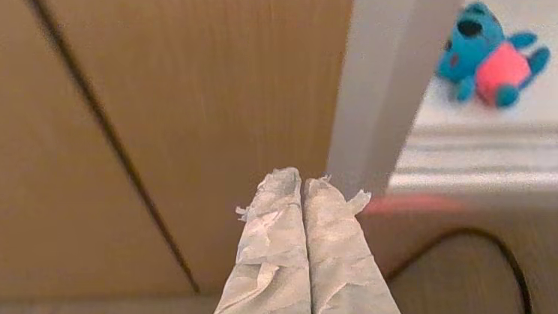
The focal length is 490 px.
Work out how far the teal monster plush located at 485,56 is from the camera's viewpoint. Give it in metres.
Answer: 0.750 metres
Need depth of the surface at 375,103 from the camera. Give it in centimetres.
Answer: 53.1 centimetres
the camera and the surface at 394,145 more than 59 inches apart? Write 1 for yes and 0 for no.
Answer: 0
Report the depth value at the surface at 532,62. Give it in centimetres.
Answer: 75.5 centimetres
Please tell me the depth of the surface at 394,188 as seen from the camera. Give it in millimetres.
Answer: 736 millimetres
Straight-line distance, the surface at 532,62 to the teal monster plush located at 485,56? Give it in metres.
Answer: 0.071 metres
